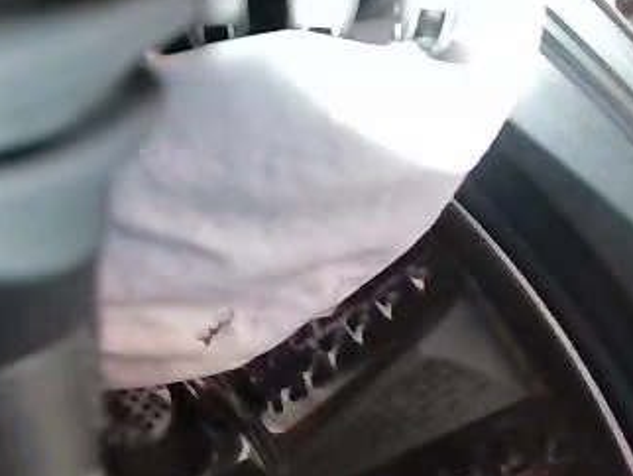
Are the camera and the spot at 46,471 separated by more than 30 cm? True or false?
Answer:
False
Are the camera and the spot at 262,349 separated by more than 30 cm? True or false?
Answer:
False
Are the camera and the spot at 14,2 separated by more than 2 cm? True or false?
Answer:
True
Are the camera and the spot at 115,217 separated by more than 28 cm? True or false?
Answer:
False
